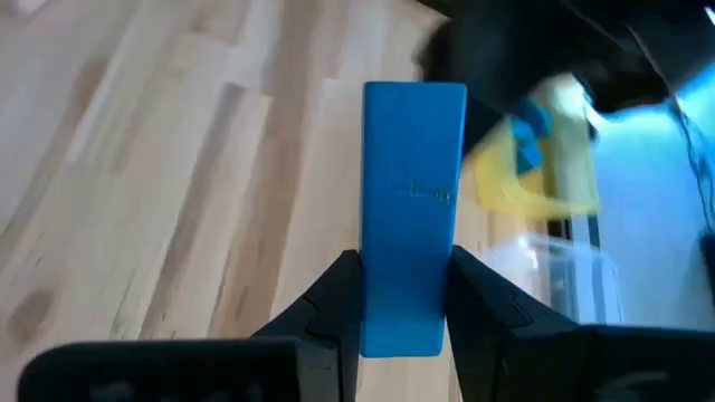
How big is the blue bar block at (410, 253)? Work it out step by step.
Real size ≈ 7.1 cm
Opposite edges: (408, 356), (415, 83)
Apparent size = √((415 - 408)² + (356 - 83)²) = 273 px
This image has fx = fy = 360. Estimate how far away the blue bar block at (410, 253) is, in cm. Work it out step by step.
Depth = focal length × real size / apparent size = 360 × 7.1 / 273 = 9.4 cm
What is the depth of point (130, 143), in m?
0.288
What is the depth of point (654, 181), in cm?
224.9
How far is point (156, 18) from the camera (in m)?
0.326
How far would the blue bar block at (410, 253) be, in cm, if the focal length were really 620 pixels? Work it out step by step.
Depth = focal length × real size / apparent size = 620 × 7.1 / 273 = 16.1 cm
